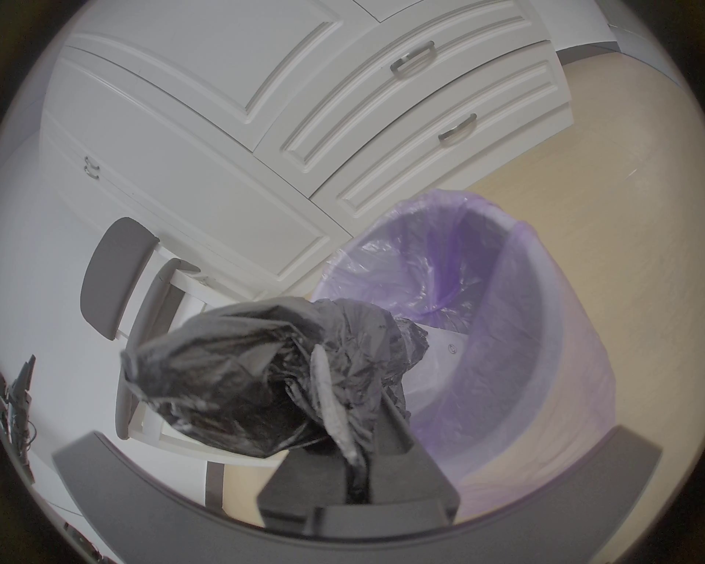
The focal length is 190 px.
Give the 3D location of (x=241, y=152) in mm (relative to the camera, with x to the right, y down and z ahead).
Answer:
(-271, -315, 364)

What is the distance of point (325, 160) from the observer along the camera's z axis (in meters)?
0.398

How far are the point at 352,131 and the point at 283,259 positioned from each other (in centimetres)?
45.5

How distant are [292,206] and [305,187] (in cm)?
7.0

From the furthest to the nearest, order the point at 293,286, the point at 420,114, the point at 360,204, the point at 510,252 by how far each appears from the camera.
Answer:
the point at 293,286, the point at 360,204, the point at 420,114, the point at 510,252

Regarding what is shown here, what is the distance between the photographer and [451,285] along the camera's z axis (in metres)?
0.187

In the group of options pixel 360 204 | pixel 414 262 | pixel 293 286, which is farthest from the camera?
pixel 293 286

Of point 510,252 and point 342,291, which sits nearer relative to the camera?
point 510,252

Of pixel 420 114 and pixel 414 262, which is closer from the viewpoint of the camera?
pixel 414 262

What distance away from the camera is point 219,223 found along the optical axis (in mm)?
512

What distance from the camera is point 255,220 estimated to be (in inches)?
20.37

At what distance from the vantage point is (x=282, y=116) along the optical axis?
1.032ft

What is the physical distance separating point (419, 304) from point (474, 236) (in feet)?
0.357

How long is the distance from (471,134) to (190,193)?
30.44 inches

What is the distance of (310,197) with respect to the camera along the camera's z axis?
0.474 meters

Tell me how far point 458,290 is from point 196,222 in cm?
73.0

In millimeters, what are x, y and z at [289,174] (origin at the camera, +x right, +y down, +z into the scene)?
(-156, -267, 420)

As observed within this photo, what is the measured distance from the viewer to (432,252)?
0.618ft

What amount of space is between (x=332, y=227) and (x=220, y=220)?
1.172 ft

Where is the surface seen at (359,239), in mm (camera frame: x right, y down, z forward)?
(7, -48, 211)

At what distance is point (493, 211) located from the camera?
0.111m

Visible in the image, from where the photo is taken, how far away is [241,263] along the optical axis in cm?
64.9

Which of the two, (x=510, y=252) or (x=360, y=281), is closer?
(x=510, y=252)
